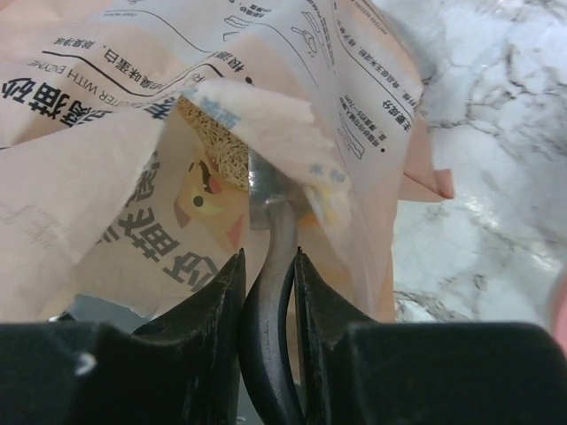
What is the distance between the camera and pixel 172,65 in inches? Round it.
6 inches.

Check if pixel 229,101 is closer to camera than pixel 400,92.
Yes.

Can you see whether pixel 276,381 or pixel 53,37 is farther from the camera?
Pixel 53,37.

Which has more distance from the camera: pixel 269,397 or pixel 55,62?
Pixel 55,62.

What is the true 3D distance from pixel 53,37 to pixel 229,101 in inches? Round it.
4 inches.

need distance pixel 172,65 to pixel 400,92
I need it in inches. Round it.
4 inches.

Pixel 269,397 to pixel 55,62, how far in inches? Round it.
6 inches.

